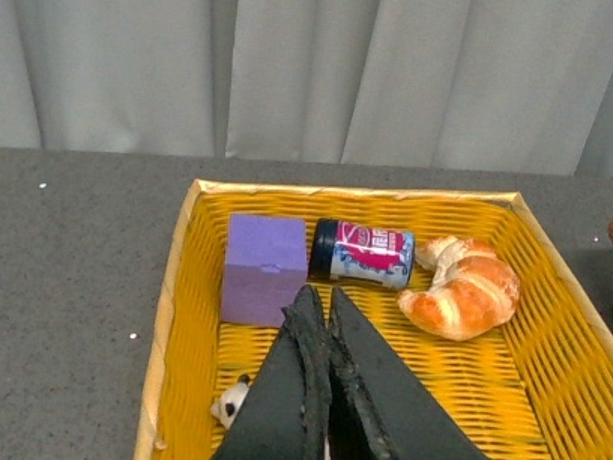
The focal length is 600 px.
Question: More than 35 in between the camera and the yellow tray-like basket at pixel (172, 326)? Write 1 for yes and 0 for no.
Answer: 0

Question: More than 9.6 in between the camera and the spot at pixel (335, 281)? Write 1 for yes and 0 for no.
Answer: 1

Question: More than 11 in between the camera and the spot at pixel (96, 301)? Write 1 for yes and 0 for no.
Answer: 1

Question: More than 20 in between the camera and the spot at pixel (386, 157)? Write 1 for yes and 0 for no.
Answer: 1

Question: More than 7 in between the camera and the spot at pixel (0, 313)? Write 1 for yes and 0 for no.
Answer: 1

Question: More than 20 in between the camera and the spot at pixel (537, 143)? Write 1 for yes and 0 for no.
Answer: 1

